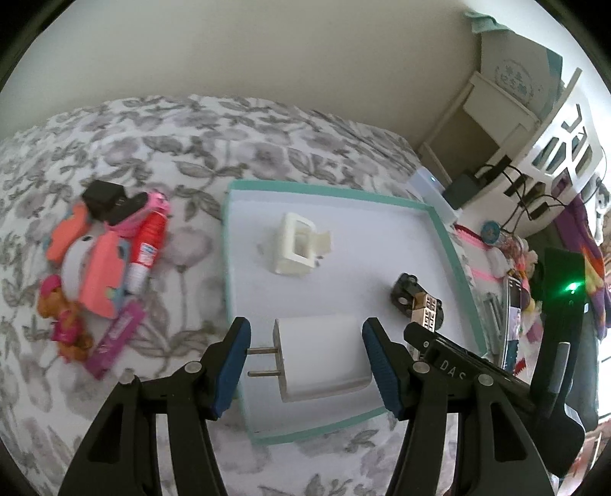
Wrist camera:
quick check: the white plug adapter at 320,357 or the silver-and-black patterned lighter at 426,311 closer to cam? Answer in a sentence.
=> Of the white plug adapter at 320,357 and the silver-and-black patterned lighter at 426,311, the camera is closer to the white plug adapter.
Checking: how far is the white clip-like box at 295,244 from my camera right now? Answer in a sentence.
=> The distance from the camera to the white clip-like box at 295,244 is 0.203 m.
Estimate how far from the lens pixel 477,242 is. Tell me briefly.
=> The camera's distance to pixel 477,242 comes out to 0.393 m.
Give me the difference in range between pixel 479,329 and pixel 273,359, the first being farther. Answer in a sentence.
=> Along the depth axis, pixel 479,329 lies beyond pixel 273,359 by 0.057 m.
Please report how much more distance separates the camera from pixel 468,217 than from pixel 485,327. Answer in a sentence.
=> Pixel 468,217 is more remote from the camera than pixel 485,327 by 0.099 m.
